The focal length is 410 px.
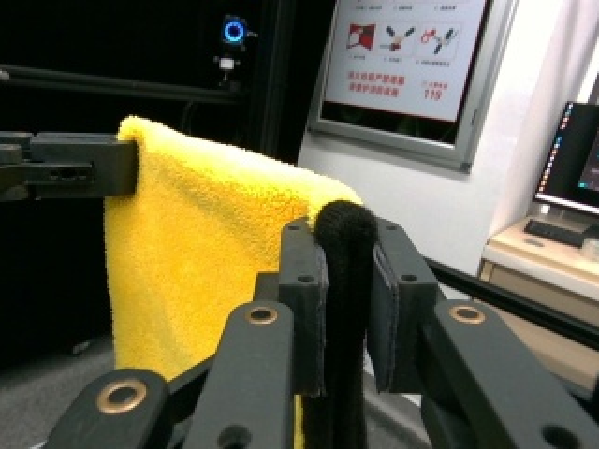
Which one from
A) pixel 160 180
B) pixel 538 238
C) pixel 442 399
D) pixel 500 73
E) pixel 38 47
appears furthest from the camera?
pixel 538 238

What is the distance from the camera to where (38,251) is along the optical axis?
129.1 cm

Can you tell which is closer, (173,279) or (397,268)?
(397,268)

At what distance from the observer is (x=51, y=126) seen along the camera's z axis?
103.9cm

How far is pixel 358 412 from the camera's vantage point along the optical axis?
9.1cm

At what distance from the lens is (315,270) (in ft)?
0.26

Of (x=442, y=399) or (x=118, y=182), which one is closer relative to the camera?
(x=442, y=399)

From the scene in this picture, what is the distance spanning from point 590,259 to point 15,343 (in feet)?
5.90

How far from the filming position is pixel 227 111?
1402 millimetres

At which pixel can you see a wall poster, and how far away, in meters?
(409,57), 1.233 meters

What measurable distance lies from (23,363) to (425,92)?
5.601 feet

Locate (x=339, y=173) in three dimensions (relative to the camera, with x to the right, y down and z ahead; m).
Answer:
(0.147, -0.188, 1.487)

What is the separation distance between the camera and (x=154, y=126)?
0.18 metres

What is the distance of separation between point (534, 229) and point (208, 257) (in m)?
1.36

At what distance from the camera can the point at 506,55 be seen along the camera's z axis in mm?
1072

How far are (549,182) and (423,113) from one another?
0.56 m

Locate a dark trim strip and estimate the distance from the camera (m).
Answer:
(343, 281), 0.088 m

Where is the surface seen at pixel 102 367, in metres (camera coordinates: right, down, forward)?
(-0.759, 0.551, 1.561)

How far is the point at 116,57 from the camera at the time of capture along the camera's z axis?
1.07 metres
